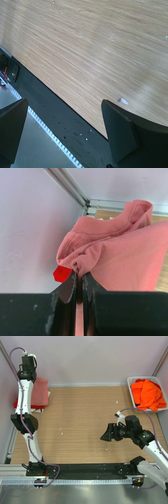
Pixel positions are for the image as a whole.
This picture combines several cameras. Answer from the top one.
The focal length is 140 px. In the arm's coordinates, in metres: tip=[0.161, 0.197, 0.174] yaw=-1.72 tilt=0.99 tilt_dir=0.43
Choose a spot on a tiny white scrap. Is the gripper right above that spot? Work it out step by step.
Tiny white scrap: at (123, 101)
Going straight down, the gripper lands at: (117, 87)
Gap right in the picture: about 0.012 m
Gap up in the picture: about -0.027 m
Picture right, in the arm's axes = (cos(yaw), sin(yaw)) = (cos(-1.72), sin(-1.72)) = (-0.149, -0.989)
Picture up, in the arm's axes = (-sin(yaw), cos(yaw)) = (0.989, -0.149)
Move = gap right * picture right + gap up * picture up = 0.012 * (-0.149, -0.989) + (-0.027) * (0.989, -0.149) = (-0.028, -0.008) m
Goal = tip + move = (0.161, 0.197) + (-0.028, -0.008) = (0.133, 0.189) m
Length of the move = sqrt((-0.028)^2 + (-0.008)^2) = 0.029 m
Lined up (within 0.02 m)? 0.029 >= 0.02, so no
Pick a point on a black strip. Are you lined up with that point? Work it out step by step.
Black strip: at (59, 115)
Going straight down, the gripper lands at: (117, 87)
Gap right in the picture: about -0.158 m
Gap up in the picture: about -0.094 m
Picture right, in the arm's axes = (cos(yaw), sin(yaw)) = (cos(-1.72), sin(-1.72)) = (-0.149, -0.989)
Picture up, in the arm's axes = (-sin(yaw), cos(yaw)) = (0.989, -0.149)
Move = gap right * picture right + gap up * picture up = -0.158 * (-0.149, -0.989) + (-0.094) * (0.989, -0.149) = (-0.069, 0.170) m
Goal = tip + move = (0.161, 0.197) + (-0.069, 0.170) = (0.092, 0.367) m
Length of the move = sqrt((-0.069)^2 + 0.170^2) = 0.183 m
Lined up (within 0.02 m)? 0.183 >= 0.02, so no
